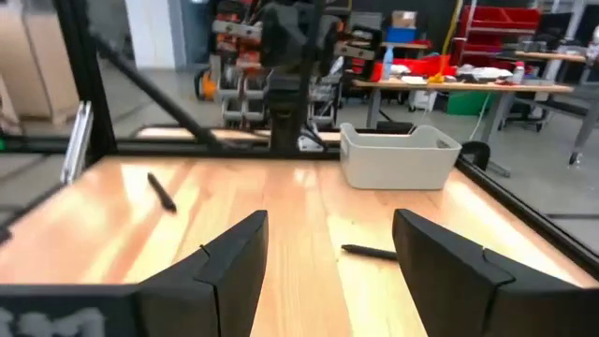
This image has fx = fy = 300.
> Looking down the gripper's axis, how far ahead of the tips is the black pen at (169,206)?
About 30.2 cm.
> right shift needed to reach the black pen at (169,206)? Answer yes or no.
No.
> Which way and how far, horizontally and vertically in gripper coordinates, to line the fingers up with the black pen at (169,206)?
20.5 cm left and 15.1 cm down.
